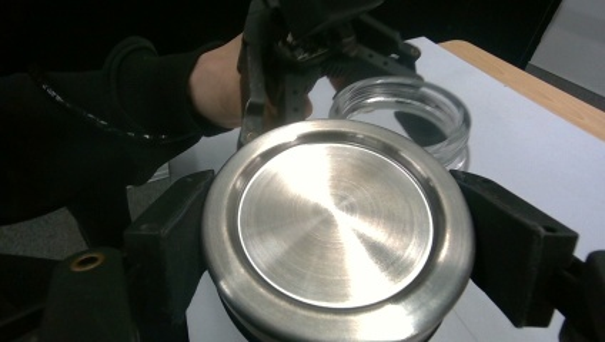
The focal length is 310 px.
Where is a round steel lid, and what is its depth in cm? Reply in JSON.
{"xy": [337, 241], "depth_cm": 7.6}
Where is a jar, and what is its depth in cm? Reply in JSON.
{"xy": [401, 103], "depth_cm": 17.6}
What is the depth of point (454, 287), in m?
0.07
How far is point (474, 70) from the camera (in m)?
0.49
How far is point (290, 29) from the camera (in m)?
0.16
